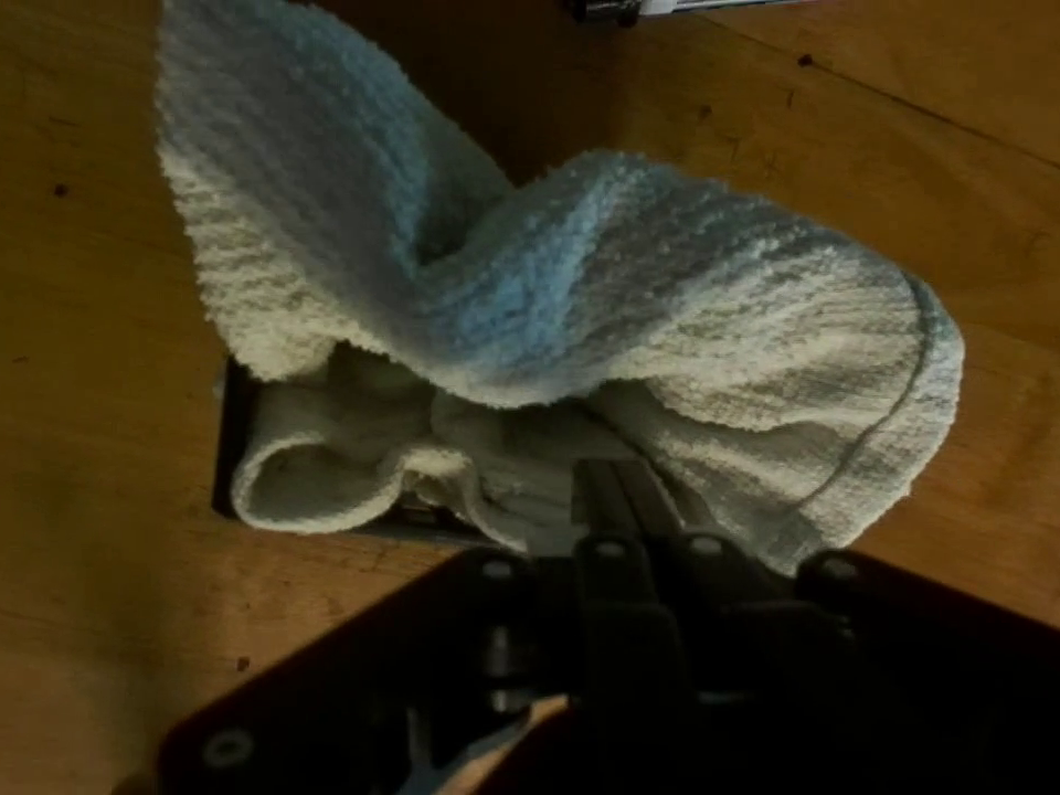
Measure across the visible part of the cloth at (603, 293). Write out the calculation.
Actual size ≈ 16.0 cm
Edges: (194, 257), (954, 325)
Size in the image = √((954 − 194)² + (325 − 257)²) = 763 px
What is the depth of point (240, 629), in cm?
33.5
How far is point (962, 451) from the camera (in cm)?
37.3
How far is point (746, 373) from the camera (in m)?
0.18
